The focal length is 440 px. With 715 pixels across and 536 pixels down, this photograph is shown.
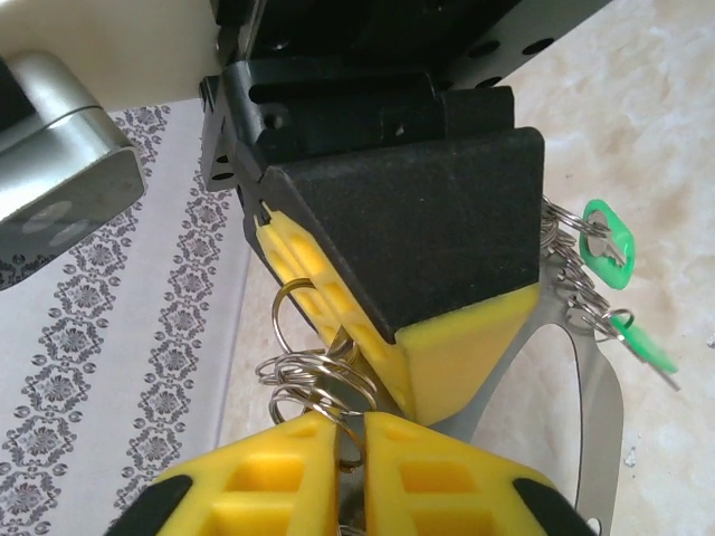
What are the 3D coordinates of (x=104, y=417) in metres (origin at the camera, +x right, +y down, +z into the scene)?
(-0.314, 0.186, 0.556)

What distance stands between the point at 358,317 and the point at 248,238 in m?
0.05

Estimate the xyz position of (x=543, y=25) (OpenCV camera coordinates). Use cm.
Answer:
(3.7, -4.7, 8.3)

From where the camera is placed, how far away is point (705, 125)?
277 millimetres

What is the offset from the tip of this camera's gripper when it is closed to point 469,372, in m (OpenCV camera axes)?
(0.025, -0.012, 0.002)

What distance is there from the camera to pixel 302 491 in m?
0.06

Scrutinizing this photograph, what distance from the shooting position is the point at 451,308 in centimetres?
8.3

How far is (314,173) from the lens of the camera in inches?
2.91

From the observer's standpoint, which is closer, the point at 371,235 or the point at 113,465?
the point at 371,235

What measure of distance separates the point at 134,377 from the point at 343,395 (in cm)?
58.2

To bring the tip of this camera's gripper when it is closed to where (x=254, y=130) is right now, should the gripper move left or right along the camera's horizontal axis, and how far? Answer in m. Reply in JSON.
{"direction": "left", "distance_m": 0.018}

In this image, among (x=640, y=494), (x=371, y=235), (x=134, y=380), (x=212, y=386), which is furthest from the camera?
(x=212, y=386)

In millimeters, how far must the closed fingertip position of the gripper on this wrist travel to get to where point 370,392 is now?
11

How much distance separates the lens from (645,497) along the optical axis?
0.24m

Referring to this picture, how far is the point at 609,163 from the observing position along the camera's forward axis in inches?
12.45

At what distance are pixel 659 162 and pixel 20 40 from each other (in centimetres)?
34.3

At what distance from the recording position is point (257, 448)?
2.86 inches

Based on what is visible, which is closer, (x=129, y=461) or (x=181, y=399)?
(x=129, y=461)

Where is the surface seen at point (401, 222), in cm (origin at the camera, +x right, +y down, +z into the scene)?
(0.9, -0.9, 8.0)

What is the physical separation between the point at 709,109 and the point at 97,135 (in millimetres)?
350

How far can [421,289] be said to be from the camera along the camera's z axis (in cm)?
8.1

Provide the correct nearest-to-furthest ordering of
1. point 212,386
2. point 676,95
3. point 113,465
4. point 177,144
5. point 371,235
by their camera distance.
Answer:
point 371,235 < point 676,95 < point 113,465 < point 212,386 < point 177,144

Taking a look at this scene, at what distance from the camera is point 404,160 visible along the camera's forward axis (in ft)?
0.26

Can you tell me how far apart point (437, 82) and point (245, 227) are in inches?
2.42

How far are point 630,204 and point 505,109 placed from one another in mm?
252

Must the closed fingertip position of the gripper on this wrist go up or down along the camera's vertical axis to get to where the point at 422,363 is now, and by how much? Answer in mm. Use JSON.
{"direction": "up", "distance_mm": 17}
